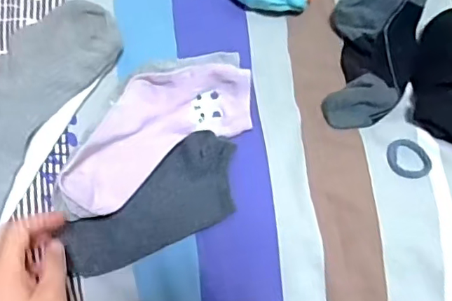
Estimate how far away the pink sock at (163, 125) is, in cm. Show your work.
Opposite edges: (54, 198), (250, 77)
Physical span ≈ 20.7 cm
Span in pixels = √((250 - 54)² + (198 - 77)²) = 230 px
Focal length ≈ 520 px
Distance = focal length · physical span / span in pixels = 520 · 20.7 / 230 = 46.8 cm
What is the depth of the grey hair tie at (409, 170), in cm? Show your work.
Opposite edges: (386, 159), (430, 159)
Physical span ≈ 4.1 cm
Span in pixels = 430 - 386 = 44 px
Distance = focal length · physical span / span in pixels = 520 · 4.1 / 44 = 48.5 cm
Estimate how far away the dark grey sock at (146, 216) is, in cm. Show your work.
Opposite edges: (67, 267), (235, 148)
Physical span ≈ 18.2 cm
Span in pixels = √((235 - 67)² + (267 - 148)²) = 206 px
Distance = focal length · physical span / span in pixels = 520 · 18.2 / 206 = 45.9 cm
